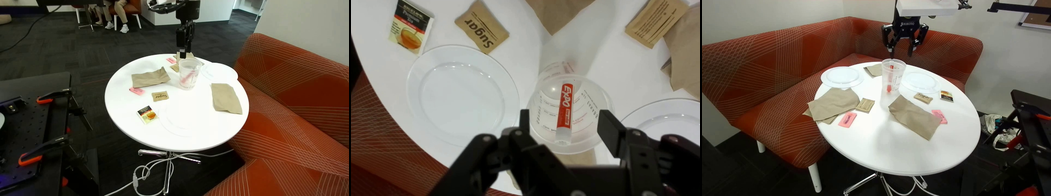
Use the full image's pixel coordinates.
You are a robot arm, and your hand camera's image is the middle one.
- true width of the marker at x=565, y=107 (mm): 15
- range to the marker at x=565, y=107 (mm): 242
